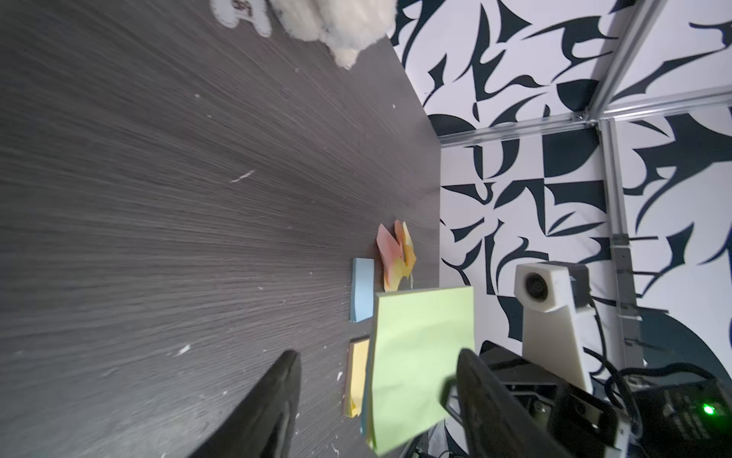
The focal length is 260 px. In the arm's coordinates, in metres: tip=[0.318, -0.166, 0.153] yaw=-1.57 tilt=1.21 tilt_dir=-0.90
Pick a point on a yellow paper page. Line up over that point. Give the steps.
Yellow paper page: pixel (423, 321)
Where the gripper would land: (172, 326)
Offset right in the picture ≈ 0.064 m
Offset up in the picture ≈ 0.002 m
Picture right, in the arm's axes = (cos(yaw), sin(yaw)) = (cos(-1.57), sin(-1.57)) = (0.001, -1.000)
Picture up, in the arm's axes = (-sin(yaw), cos(yaw)) = (1.000, 0.001)
Move = offset right × picture right + offset up × picture up = 0.064 × (0.001, -1.000) + 0.002 × (1.000, 0.001) = (0.002, -0.064) m
Target = tip + move = (0.318, -0.166) + (0.002, -0.064) = (0.320, -0.230) m
Length of the move = √(0.002² + (-0.064)²) = 0.064 m
Lined up before moving (within 0.02 m)? 0.064 ≥ 0.02, so no
